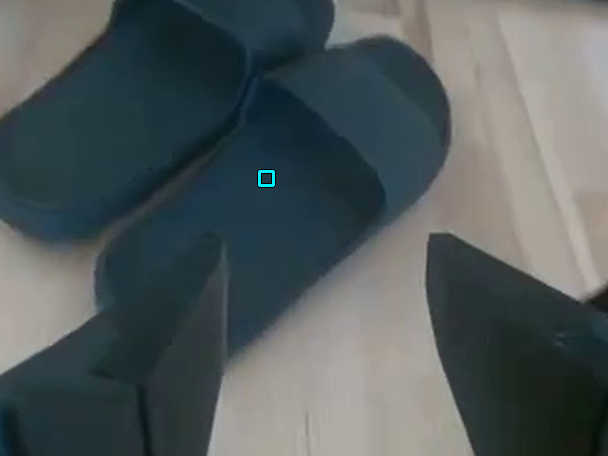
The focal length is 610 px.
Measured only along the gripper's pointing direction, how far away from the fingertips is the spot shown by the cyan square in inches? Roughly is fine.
Still 7 inches.

